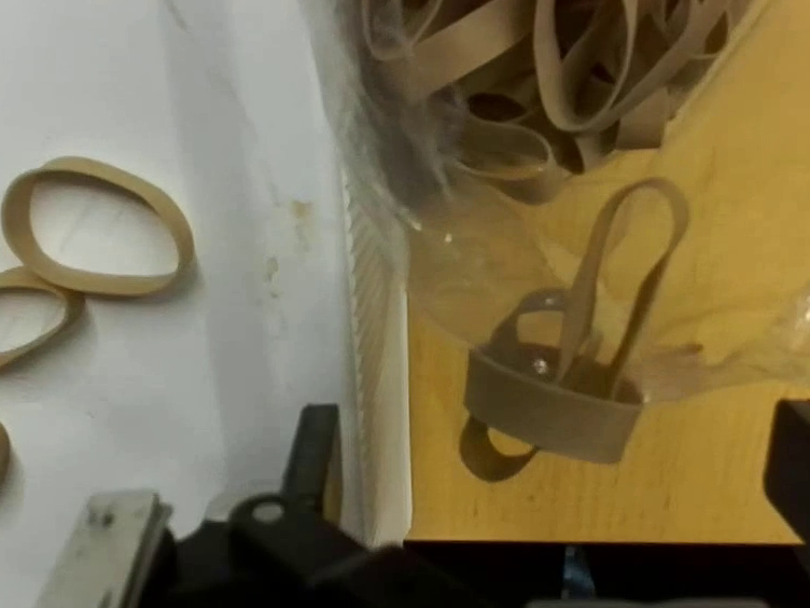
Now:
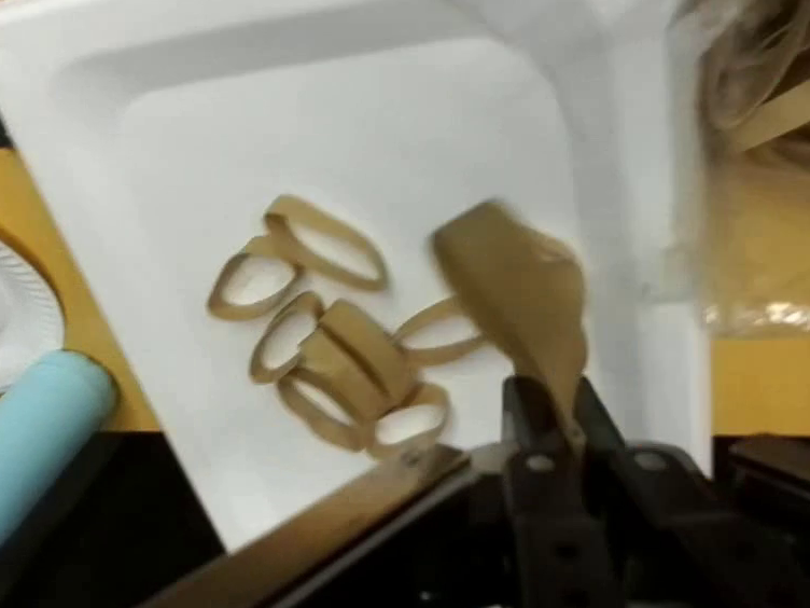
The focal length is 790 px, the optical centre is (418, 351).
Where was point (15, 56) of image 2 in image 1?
out of view
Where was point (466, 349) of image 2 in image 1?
[32, 358]
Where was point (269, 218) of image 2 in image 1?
out of view
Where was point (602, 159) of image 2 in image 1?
[210, 57]
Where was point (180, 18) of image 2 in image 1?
out of view
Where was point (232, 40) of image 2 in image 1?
out of view
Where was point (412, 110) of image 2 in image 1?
out of view
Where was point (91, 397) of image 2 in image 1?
out of view
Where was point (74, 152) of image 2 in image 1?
out of view
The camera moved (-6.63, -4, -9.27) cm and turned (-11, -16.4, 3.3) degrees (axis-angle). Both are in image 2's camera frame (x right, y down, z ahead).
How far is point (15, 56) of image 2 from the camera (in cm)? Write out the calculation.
Match in image 1: out of view, so can't triangulate
Estimated depth ≈ 31.1 cm
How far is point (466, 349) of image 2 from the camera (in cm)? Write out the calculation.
Match in image 1: (32, 358)
Lens distortion: small
Corrected for the turn = (32, 358) rotated by (11, 16.4, -3.3) degrees = (278, 225)
Shift in x = 278 - 466 = -188 px
Pixels from centre = 278 - 418 = -140 px
Depth = (focal length × move right - pixels from centre × move ahead) / shift = (790 × (-6.63) - (-140) × (-9.27)) / (-188) = (-5237.7 - 1297.8) / (-188) = -6535.5 / (-188) = 34.8 cm
